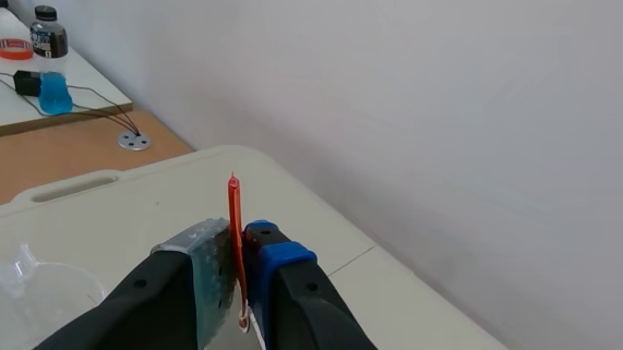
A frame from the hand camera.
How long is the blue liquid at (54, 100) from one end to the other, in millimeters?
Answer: 90 mm
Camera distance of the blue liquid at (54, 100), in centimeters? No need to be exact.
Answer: 95 cm
